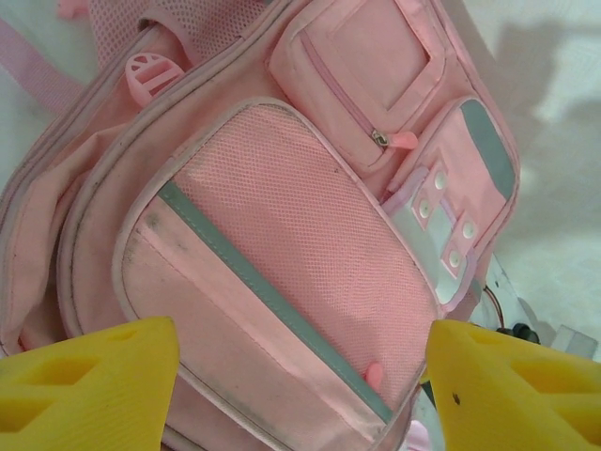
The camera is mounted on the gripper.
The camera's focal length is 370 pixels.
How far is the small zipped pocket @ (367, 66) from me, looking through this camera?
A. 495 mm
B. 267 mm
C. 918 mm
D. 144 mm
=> B. 267 mm
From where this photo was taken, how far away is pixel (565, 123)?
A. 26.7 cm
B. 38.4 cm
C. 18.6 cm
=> B. 38.4 cm
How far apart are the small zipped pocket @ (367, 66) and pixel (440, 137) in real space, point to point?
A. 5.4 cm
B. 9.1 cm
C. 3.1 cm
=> B. 9.1 cm
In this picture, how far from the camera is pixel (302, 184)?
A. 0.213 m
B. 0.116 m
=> A. 0.213 m
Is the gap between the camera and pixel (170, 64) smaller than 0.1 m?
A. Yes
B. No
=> B. No
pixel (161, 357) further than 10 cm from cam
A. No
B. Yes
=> A. No
